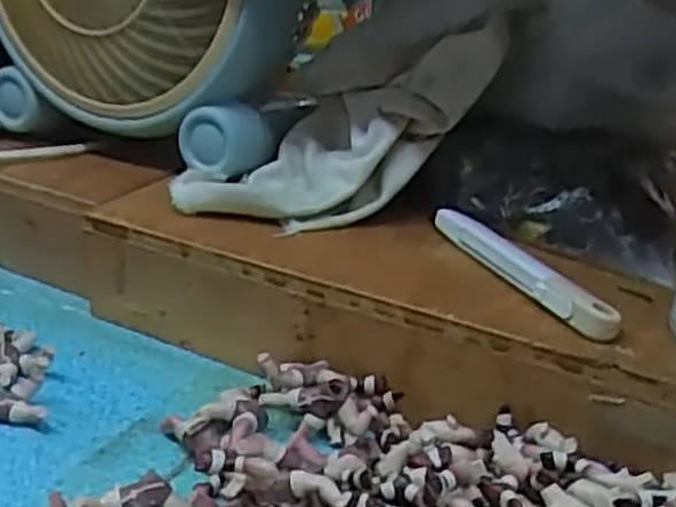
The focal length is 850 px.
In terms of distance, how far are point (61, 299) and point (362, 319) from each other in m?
0.213

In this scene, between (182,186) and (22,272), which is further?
(22,272)

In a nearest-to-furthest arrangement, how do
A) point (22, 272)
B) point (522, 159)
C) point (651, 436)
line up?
1. point (651, 436)
2. point (522, 159)
3. point (22, 272)

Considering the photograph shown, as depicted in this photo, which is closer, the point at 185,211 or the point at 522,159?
the point at 522,159

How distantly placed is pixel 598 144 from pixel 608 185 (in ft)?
0.073

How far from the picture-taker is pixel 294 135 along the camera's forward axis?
472 mm

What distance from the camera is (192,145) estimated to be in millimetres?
467

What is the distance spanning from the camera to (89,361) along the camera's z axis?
1.399 feet

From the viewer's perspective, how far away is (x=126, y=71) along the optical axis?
1.738 feet

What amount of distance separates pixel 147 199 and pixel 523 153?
20.2cm

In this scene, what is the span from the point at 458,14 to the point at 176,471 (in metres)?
0.238

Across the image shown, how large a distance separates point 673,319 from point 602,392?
0.144ft

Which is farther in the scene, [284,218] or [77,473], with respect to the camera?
[284,218]

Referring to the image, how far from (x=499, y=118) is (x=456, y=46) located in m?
0.040

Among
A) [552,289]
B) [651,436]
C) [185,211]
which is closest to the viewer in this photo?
[651,436]

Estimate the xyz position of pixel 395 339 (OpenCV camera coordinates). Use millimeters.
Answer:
(25, 37, 363)

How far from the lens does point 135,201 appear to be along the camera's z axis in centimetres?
46.3

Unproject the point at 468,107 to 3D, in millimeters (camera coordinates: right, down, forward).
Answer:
(64, -71, 414)

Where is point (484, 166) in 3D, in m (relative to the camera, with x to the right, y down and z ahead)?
(0.072, -0.043, 0.415)

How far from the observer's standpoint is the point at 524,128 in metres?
0.402

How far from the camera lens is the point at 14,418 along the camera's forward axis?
0.379 meters

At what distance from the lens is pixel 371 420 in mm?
357

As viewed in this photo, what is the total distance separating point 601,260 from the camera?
15.36 inches
